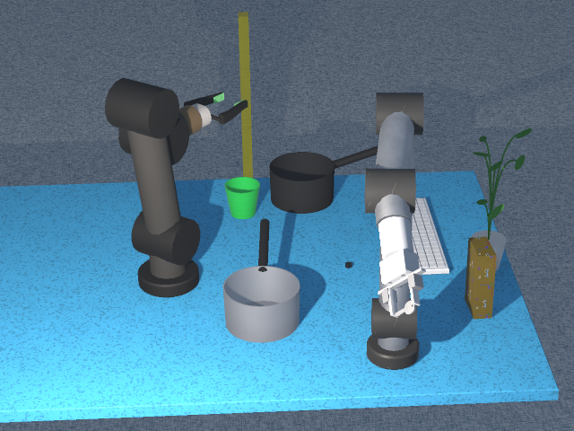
Camera distance of the spot at pixel <444, 429>? Tell me briefly. -> Approximately 3.81 meters.
Estimate how far from the lens the pot at pixel <262, 293> is. Answer in a sentence. -> That's 2.96 meters.
How far away from the viewer does the cup at pixel <242, 197> sit? Tell me briefly. -> 3.27 meters from the camera.
